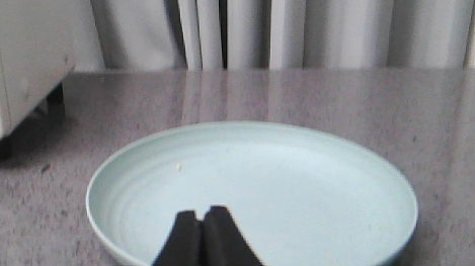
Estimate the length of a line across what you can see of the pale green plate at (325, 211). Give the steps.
True size ≈ 19.1 cm
Edges: (90, 181), (411, 232)
Size in pixels = √((411 − 90)² + (232 − 181)²) = 325 px
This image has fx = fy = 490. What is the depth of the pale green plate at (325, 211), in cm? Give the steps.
Depth = focal length × true size ÷ size in pixels = 490 × 19.1 ÷ 325 = 28.8 cm
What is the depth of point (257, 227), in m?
0.304
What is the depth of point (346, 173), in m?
0.351
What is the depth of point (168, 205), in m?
0.328
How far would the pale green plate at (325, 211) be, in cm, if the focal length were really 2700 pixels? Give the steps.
Depth = focal length × true size ÷ size in pixels = 2700 × 19.1 ÷ 325 = 158.7 cm
